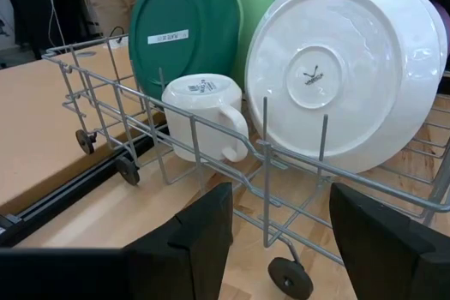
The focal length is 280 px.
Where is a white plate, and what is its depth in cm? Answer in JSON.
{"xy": [345, 63], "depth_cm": 27.1}
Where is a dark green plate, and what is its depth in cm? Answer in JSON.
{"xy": [184, 24], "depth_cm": 40.9}
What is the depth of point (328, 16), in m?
0.27
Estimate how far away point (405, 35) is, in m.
0.24
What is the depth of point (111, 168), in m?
0.42
